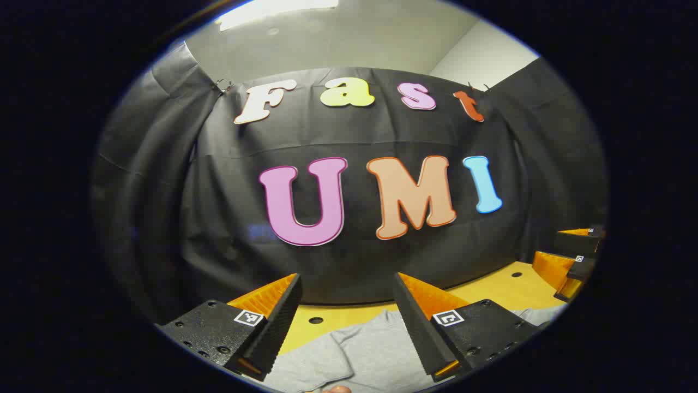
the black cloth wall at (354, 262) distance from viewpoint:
0.558 m
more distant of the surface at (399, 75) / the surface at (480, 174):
the surface at (399, 75)
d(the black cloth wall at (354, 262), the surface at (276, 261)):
0.284 m
